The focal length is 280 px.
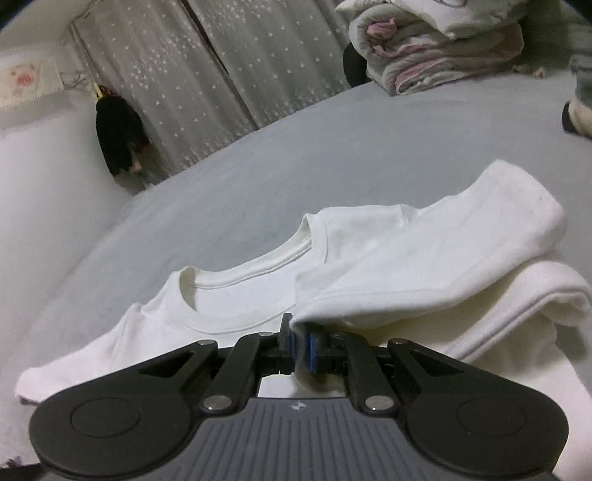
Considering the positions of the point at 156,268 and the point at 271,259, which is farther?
the point at 156,268

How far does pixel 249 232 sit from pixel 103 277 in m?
0.414

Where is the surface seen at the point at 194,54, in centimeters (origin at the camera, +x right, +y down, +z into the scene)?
(-86.0, -167.6, 169.2)

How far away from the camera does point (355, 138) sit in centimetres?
39.0

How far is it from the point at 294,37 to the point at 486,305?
91.03 inches

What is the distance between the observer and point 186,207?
1.773 ft

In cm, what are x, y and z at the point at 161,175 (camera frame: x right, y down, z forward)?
(-130.9, -77.9, 232.2)

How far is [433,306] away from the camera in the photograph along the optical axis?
0.297 feet

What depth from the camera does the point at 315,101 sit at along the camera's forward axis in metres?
1.937

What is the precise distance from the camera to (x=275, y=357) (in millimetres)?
92

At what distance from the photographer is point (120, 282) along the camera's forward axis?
1.252 feet

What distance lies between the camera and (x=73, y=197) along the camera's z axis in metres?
1.589

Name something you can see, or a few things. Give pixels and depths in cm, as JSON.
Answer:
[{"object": "collar", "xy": [235, 279], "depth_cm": 22.0}, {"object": "dark plush toy", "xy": [118, 133], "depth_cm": 185.9}]

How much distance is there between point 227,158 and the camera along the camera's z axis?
80.9 centimetres

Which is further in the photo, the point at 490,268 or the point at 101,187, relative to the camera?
the point at 101,187

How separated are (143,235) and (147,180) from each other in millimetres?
2162

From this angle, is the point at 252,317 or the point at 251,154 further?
the point at 251,154

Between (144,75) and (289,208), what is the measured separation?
8.320 feet
